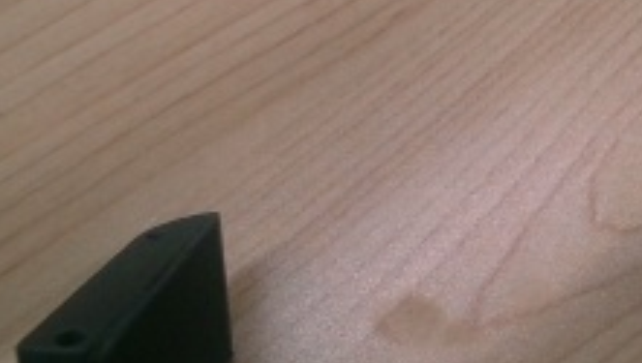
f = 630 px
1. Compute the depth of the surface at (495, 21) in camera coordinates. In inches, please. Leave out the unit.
5.0
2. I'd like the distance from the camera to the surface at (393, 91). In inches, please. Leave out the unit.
4.8
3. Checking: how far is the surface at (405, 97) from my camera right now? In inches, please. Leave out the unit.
4.7
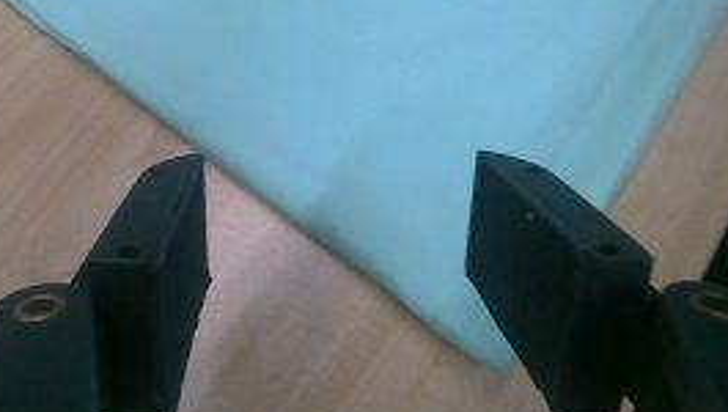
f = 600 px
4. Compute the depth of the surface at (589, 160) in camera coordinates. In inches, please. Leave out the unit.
6.8
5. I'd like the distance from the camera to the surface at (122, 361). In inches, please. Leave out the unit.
2.8
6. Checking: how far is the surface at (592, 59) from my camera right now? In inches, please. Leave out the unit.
7.4
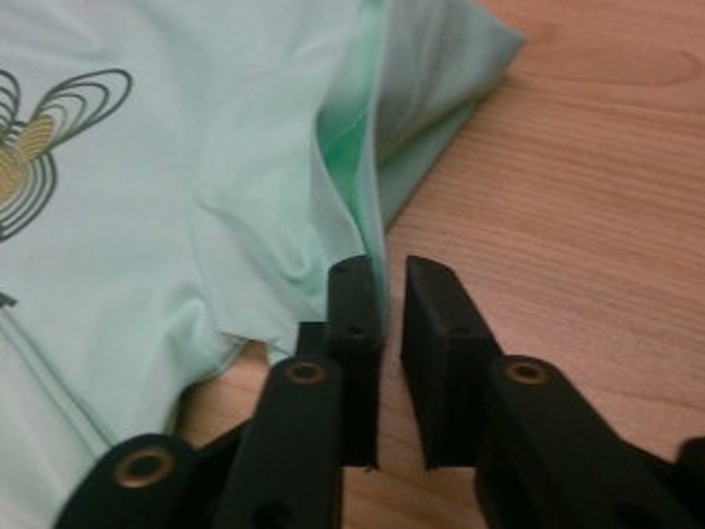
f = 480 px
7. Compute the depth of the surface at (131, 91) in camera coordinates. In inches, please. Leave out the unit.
6.0
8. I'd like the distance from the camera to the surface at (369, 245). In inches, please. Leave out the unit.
4.1
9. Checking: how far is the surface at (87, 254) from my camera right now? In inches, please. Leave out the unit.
5.4
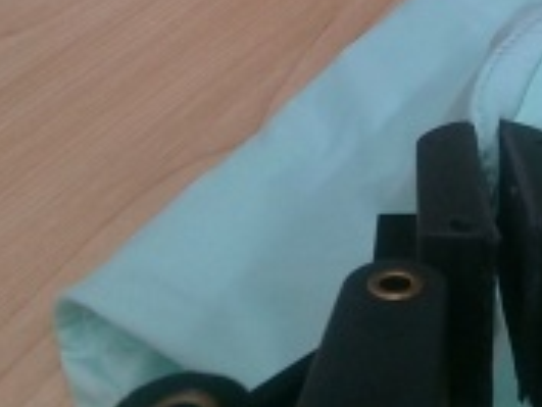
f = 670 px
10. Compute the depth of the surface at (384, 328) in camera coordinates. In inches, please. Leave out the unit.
2.6
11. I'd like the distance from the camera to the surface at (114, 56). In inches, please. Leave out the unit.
9.8
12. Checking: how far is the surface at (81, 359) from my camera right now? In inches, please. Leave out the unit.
7.5
